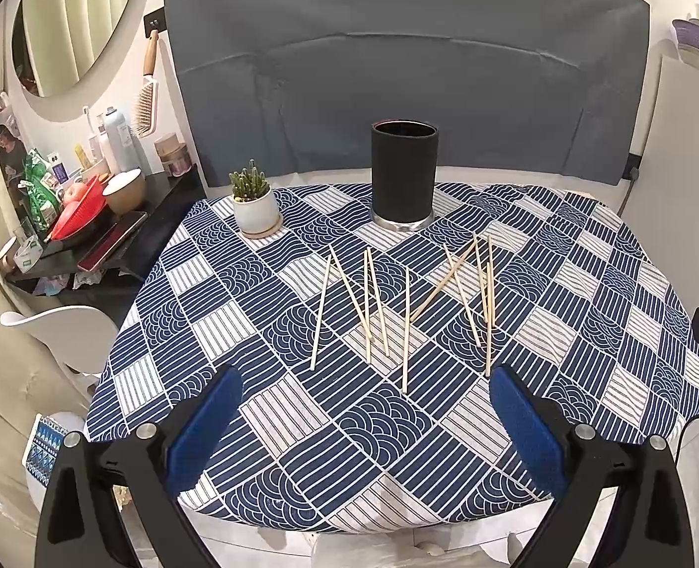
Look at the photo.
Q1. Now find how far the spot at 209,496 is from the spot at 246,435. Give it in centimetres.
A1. 8.1 cm

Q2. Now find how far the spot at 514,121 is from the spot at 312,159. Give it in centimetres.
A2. 48.0 cm

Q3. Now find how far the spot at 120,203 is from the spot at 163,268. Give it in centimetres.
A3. 18.5 cm

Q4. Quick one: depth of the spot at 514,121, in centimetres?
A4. 55.4 cm

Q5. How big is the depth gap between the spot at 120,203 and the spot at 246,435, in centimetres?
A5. 19.9 cm

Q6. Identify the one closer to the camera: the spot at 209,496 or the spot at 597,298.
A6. The spot at 209,496

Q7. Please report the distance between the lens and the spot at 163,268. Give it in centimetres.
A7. 47.8 cm

